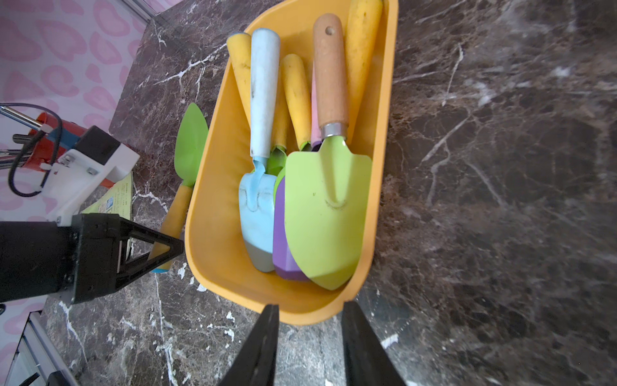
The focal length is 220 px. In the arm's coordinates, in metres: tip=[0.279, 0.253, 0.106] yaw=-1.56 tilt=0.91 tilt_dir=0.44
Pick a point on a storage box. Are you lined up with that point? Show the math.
Storage box: at (214, 234)
Spot straight below the gripper: (331, 308)
Gap right in the picture: about -0.125 m
Gap up in the picture: about 0.050 m
Picture right, in the arm's axes = (cos(yaw), sin(yaw)) = (cos(-1.56), sin(-1.56)) = (0.011, -1.000)
Picture up, in the arm's axes = (-sin(yaw), cos(yaw)) = (1.000, 0.011)
Move = gap right * picture right + gap up * picture up = -0.125 * (0.011, -1.000) + 0.050 * (1.000, 0.011) = (0.049, 0.126) m
New position = tip + move = (0.279, 0.253) + (0.049, 0.126) = (0.328, 0.379) m
Distance to move = sqrt(0.049^2 + 0.126^2) = 0.135 m
Lined up (within 0.02 m)? 0.135 >= 0.02, so no
